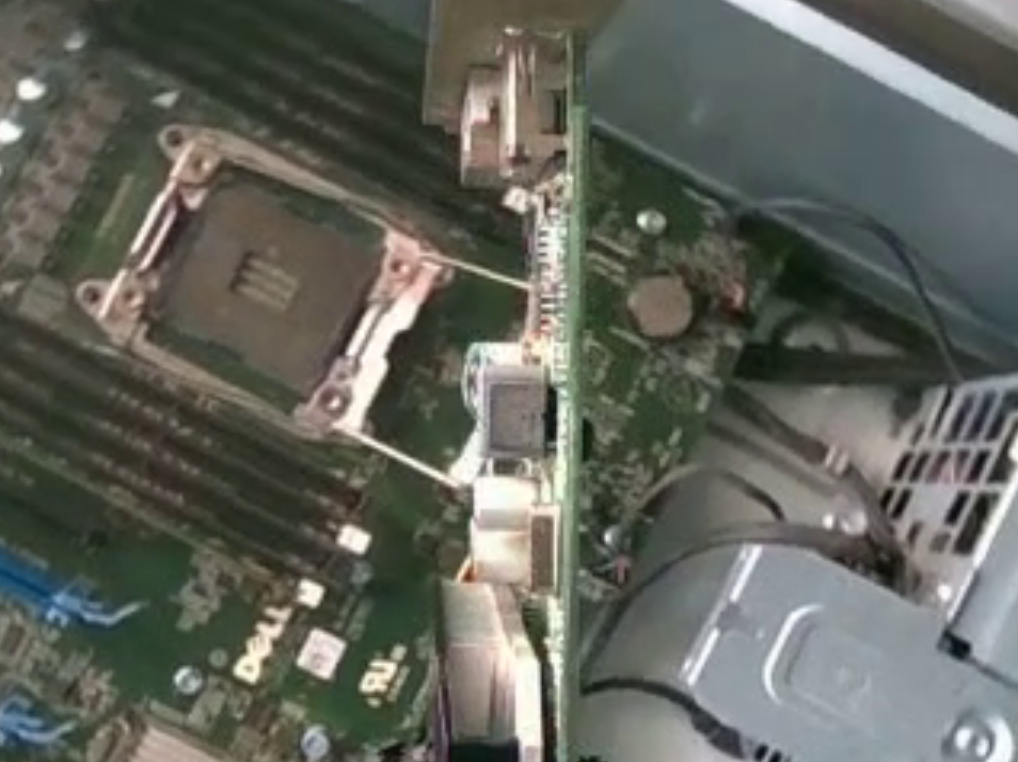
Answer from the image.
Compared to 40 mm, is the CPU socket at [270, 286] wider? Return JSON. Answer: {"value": true}
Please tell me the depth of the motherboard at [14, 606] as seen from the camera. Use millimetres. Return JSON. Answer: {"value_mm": 392}
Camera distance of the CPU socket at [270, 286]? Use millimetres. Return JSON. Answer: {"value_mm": 396}
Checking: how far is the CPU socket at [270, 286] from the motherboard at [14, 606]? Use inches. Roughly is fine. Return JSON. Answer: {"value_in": 5}
